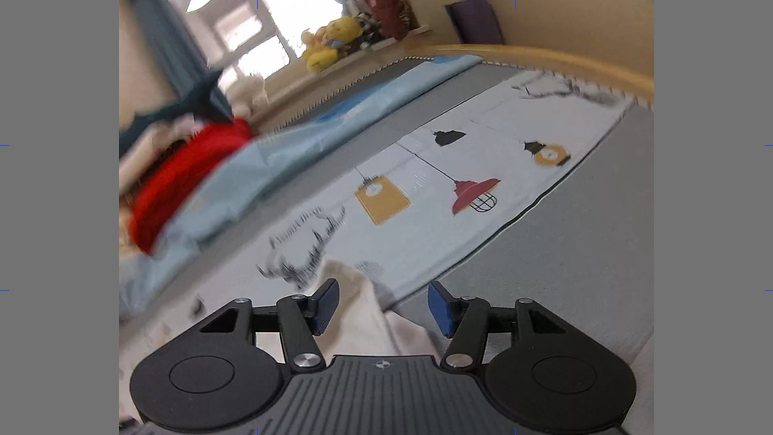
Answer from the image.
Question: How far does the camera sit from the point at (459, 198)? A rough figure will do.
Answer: 33 cm

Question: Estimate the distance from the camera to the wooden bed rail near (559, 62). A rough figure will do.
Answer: 44 cm

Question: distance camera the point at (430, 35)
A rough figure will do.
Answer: 111 cm

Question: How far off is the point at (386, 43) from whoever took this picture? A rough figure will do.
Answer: 108 cm

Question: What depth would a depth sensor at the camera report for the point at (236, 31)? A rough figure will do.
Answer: 135 cm

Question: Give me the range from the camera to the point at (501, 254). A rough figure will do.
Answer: 25 cm

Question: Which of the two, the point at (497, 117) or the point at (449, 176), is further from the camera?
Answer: The point at (497, 117)

